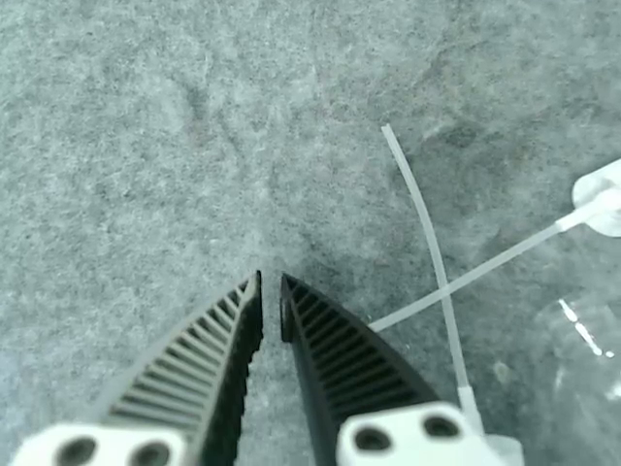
Q1. Estimate how far from the lens pixel (105, 413) is. Answer in a sentence.
A1. Judging by eye, pixel (105, 413) is 8.2 centimetres from the camera.

Q2. camera to pixel (408, 42) distance pls
Answer in a sentence.
A2. Pixel (408, 42) has a depth from the camera of 16.7 centimetres.

Q3. Could you estimate how far pixel (401, 238) is from the camera? Answer in a sentence.
A3. From the viewpoint of this photo, pixel (401, 238) is 15.2 centimetres away.

Q4. depth of pixel (309, 303)
Answer in a sentence.
A4. In camera coordinates, pixel (309, 303) has a depth of 12.1 centimetres.

Q5. Relative to the camera, is pixel (606, 402) nearer than pixel (170, 33)?
A5. Yes.

Q6. Tell me the distance between the camera and pixel (402, 349). Answer in a sentence.
A6. In this image, the depth of pixel (402, 349) is roughly 14.7 centimetres.

